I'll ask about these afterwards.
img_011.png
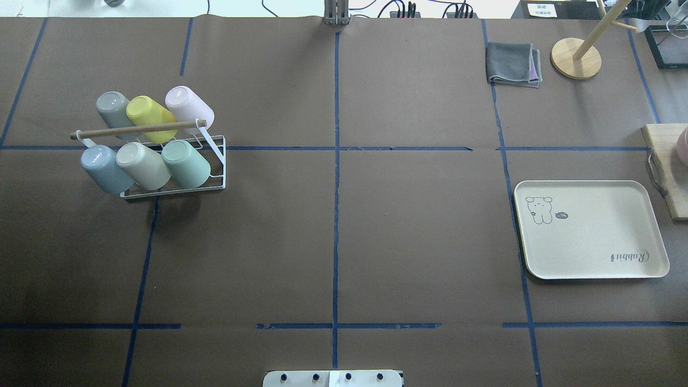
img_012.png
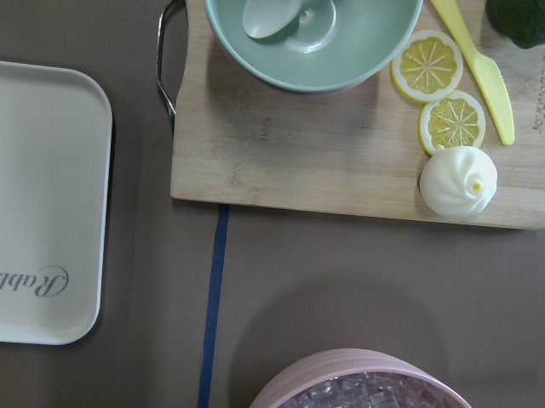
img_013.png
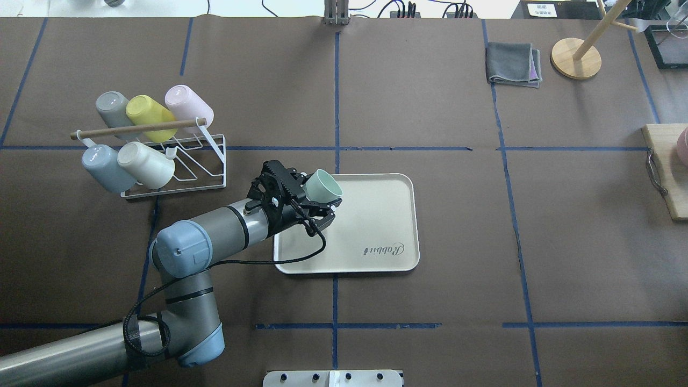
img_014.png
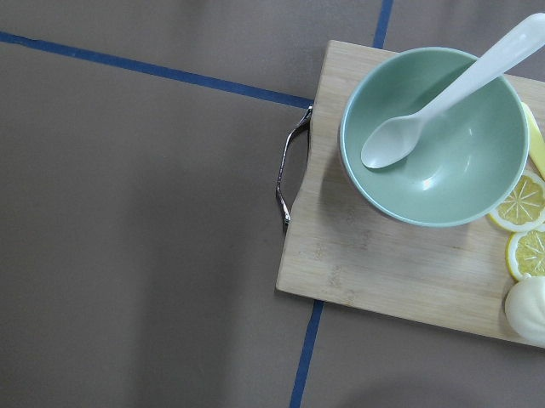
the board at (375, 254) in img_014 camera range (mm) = 360
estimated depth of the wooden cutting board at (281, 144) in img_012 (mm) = 319
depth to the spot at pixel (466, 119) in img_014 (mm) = 325
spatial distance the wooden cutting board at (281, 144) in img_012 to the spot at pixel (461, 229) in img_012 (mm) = 178
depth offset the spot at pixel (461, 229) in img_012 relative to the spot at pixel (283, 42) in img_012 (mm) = 58
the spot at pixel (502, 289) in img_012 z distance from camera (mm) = 358
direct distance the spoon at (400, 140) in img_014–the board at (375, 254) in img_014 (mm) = 105
